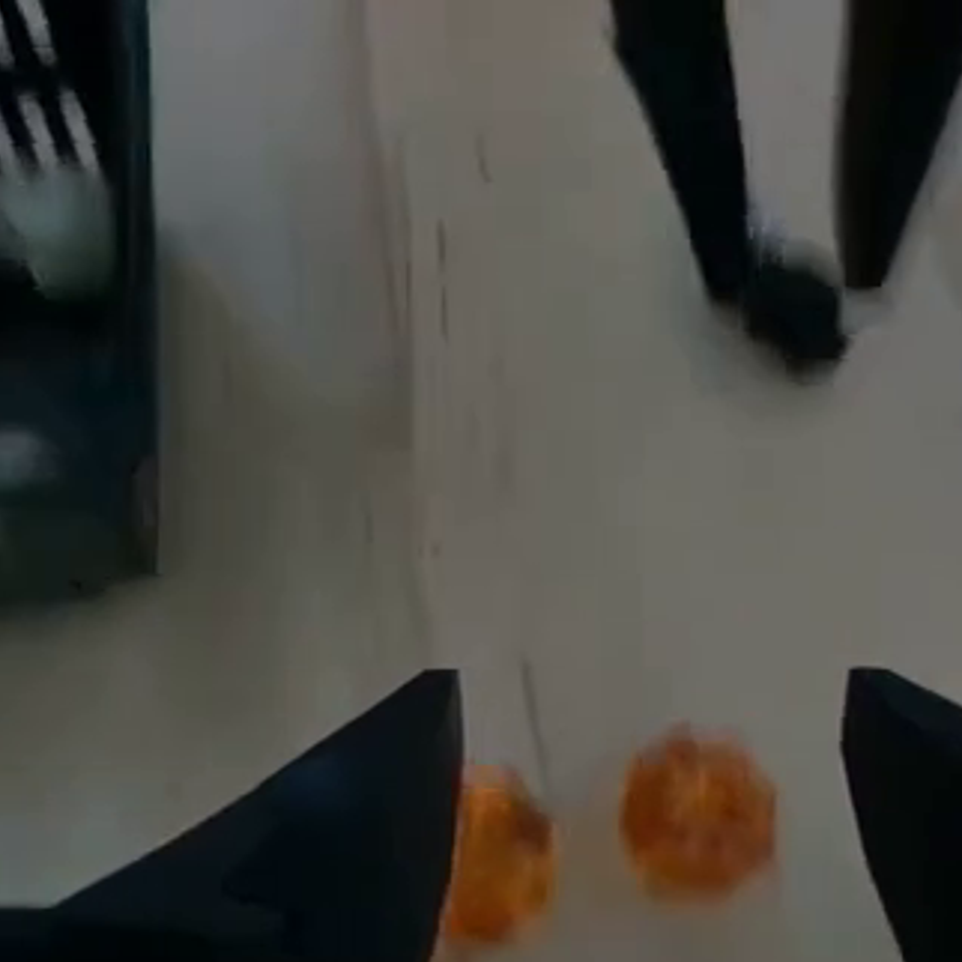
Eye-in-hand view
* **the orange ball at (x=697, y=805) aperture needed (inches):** 0.9
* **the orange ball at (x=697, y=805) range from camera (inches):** 5.7
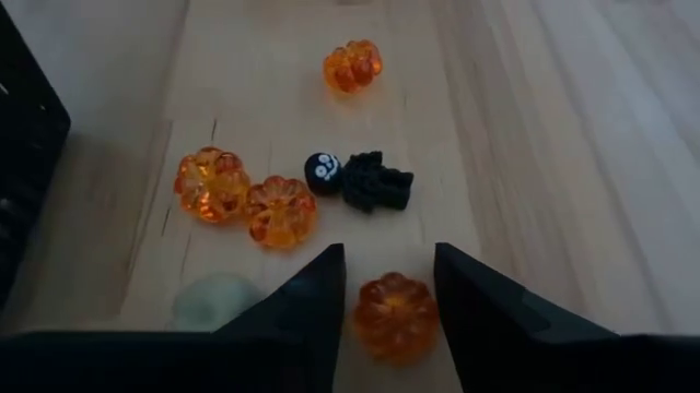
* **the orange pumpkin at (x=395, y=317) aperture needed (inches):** 0.9
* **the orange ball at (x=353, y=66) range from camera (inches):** 5.2
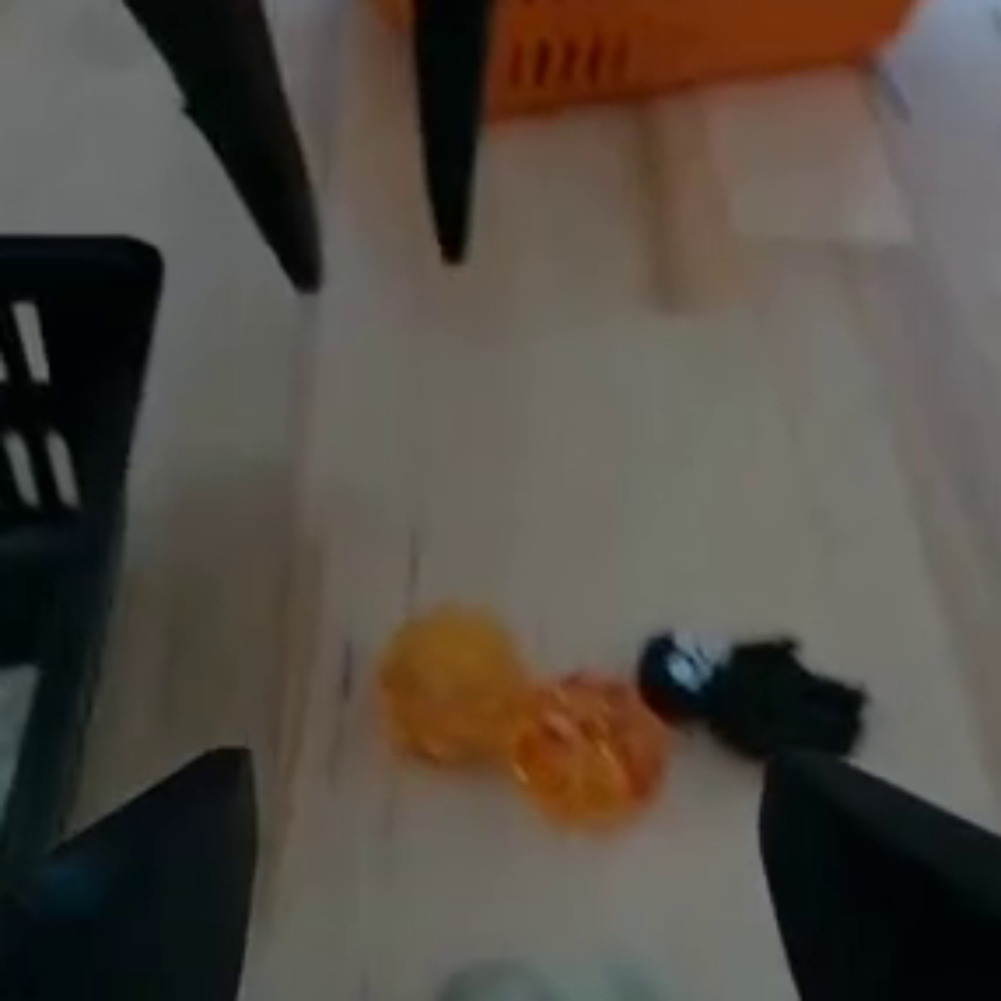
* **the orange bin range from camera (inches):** 10.7
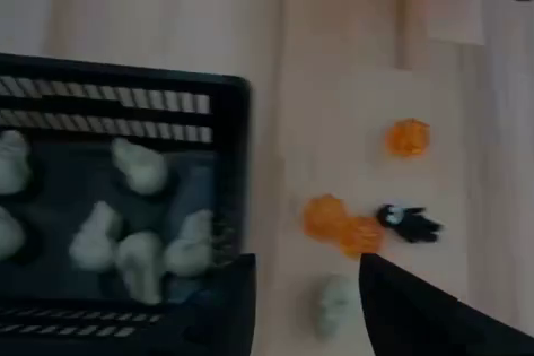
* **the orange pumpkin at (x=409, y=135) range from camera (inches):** 8.1
